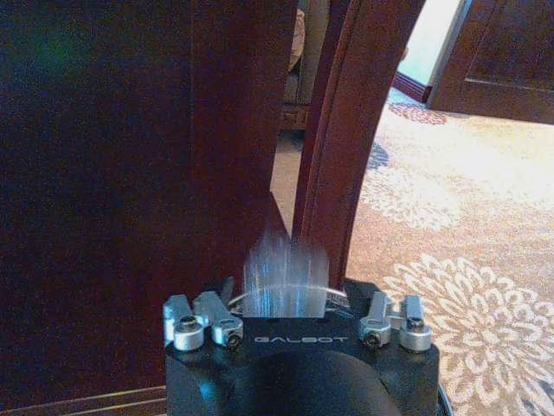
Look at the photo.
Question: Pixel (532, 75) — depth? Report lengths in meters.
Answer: 1.723 meters.

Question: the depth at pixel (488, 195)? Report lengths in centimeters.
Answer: 110.7 centimeters.

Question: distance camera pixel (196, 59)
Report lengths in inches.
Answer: 23.9 inches.

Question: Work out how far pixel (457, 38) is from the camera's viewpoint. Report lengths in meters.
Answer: 1.620 meters.

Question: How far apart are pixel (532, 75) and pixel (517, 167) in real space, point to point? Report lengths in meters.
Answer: 0.761 meters.

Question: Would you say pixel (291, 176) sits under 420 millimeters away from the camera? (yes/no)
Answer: No.

